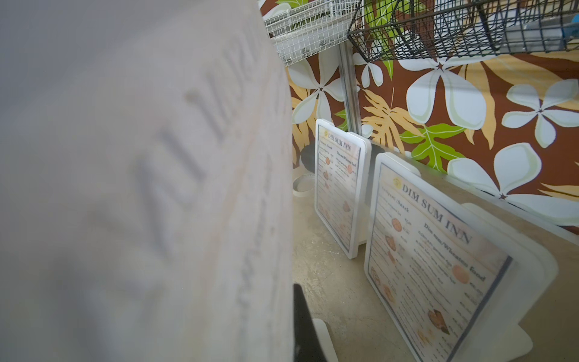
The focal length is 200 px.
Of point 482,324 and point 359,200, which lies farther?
point 359,200

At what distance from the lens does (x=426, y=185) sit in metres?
0.190

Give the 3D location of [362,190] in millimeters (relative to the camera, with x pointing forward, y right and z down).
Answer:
(319, 116, 15)

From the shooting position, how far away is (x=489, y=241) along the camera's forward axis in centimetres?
14.4

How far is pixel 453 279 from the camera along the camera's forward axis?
0.179m

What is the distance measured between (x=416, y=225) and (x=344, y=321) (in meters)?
0.197

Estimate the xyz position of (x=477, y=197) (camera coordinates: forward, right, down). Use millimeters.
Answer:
(411, 384, 32)

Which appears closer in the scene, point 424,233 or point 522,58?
point 424,233

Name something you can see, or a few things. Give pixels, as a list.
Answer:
- held menu (125, 188)

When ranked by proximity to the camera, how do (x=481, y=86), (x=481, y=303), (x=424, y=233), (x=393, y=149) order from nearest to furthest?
(x=481, y=303)
(x=424, y=233)
(x=481, y=86)
(x=393, y=149)

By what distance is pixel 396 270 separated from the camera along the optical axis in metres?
0.265

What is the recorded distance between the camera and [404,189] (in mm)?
222

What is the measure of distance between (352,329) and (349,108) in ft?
2.147

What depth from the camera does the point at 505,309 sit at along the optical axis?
141mm

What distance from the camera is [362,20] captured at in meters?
0.501

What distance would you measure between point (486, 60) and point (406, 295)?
38.6 cm

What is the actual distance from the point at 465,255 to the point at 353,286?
22.3cm

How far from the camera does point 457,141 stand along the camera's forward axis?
0.450 m
